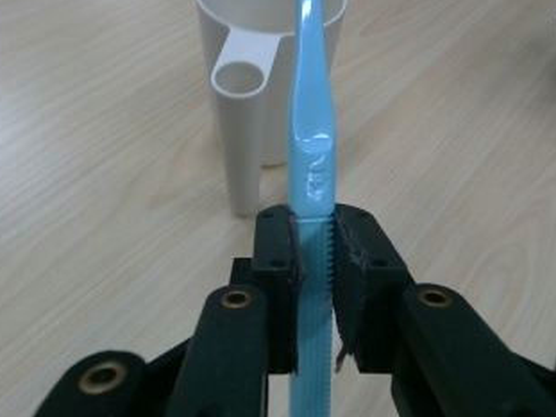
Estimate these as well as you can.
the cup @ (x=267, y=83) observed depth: 14.9cm
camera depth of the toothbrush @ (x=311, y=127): 9.3cm
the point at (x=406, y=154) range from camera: 26.7cm
